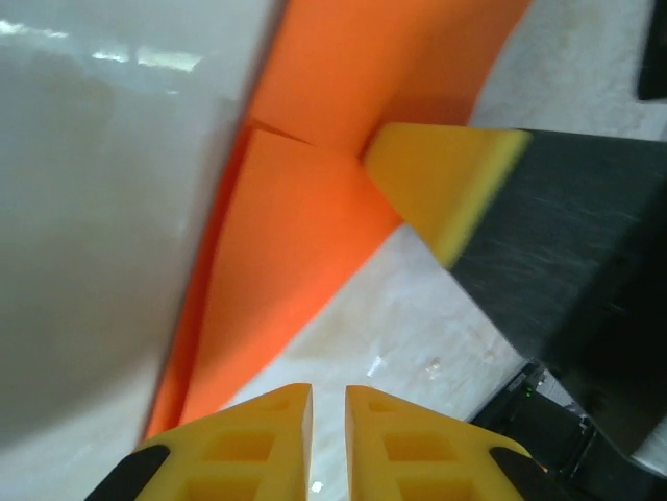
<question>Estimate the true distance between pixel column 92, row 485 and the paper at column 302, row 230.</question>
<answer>8.0 cm.</answer>
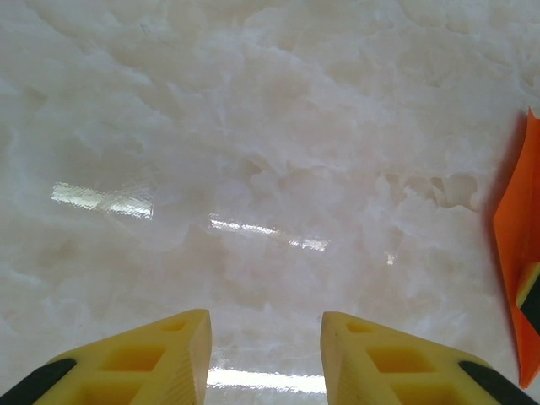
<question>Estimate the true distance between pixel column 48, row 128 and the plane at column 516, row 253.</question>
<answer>31.8 cm.</answer>
